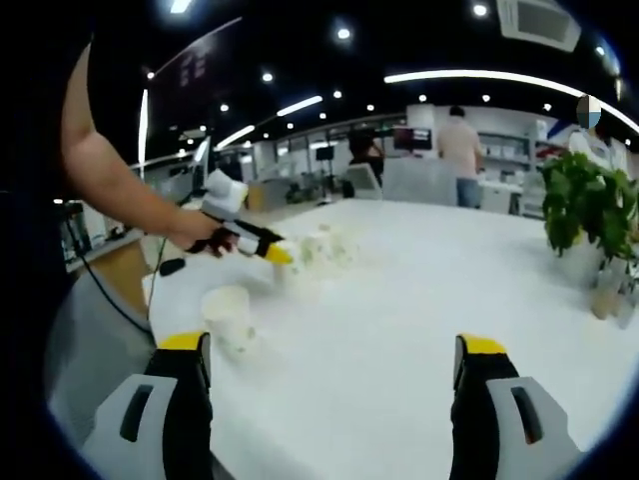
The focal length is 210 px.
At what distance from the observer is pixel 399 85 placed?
135.84 inches

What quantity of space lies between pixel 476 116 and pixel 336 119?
372.8 cm

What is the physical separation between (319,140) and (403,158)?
4956 mm

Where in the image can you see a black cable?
[110, 299]

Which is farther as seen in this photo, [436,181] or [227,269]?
[436,181]

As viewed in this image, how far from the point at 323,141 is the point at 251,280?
5.774 m

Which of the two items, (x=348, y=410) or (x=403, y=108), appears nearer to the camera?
(x=348, y=410)

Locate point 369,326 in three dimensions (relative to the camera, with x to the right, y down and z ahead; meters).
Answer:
(0.058, 0.121, 0.287)

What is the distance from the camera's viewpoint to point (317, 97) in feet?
12.219

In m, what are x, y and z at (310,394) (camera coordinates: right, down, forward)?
(-0.022, 0.165, 0.188)

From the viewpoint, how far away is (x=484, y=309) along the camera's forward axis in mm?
269

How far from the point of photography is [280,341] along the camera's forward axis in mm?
271

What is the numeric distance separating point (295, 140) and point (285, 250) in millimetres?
5818

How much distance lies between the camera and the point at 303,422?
15.4 centimetres

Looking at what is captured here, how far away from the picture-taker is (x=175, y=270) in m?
0.509

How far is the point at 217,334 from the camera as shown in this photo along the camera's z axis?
209 millimetres

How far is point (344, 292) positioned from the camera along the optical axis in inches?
14.90

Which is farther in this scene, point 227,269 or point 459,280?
point 227,269
